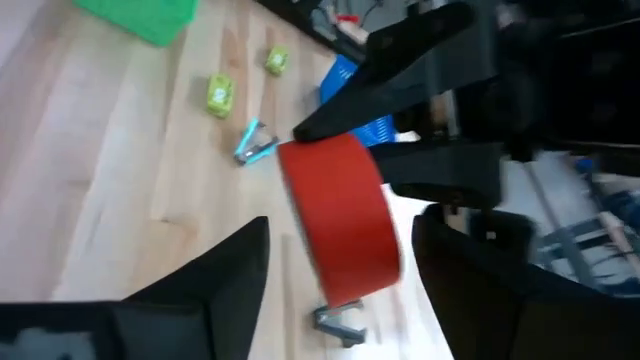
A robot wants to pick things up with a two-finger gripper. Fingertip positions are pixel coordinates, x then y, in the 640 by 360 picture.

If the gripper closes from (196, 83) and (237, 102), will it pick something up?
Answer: Yes

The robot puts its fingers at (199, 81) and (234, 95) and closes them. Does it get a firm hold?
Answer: Yes

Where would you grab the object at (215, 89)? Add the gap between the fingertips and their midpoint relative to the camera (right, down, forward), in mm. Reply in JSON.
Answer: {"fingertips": [[196, 87], [236, 105]], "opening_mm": 50, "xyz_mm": [-117, -96, 376]}

